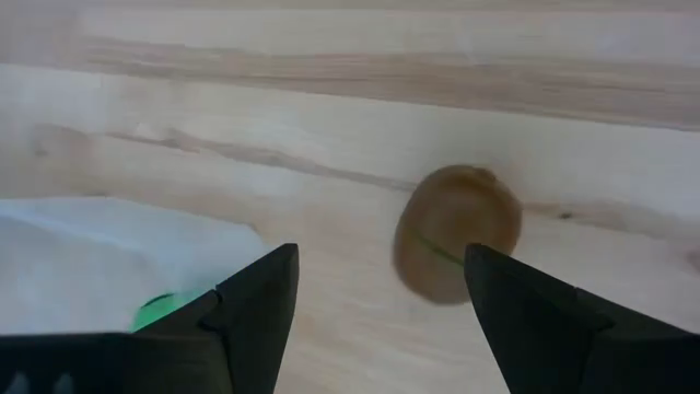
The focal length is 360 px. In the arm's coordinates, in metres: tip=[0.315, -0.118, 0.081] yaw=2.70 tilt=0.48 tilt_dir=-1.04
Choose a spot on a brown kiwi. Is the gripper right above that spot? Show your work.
Brown kiwi: at (463, 211)
Where the gripper would land: (420, 235)
Gap right in the picture ≈ 0.017 m
Gap up in the picture ≈ 0.010 m
Picture right, in the arm's axes = (cos(yaw), sin(yaw)) = (cos(2.70), sin(2.70)) = (-0.904, 0.427)
Picture up, in the arm's axes = (-sin(yaw), cos(yaw)) = (-0.427, -0.904)
Move = gap right × picture right + gap up × picture up = 0.017 × (-0.904, 0.427) + 0.010 × (-0.427, -0.904) = (-0.020, -0.002) m
Goal = tip + move = (0.315, -0.118) + (-0.020, -0.002) = (0.295, -0.120) m
Distance to move = √((-0.020)² + (-0.002)²) = 0.02010 m
Lined up (within 0.02 m)? 0.02010 ≥ 0.02, so no
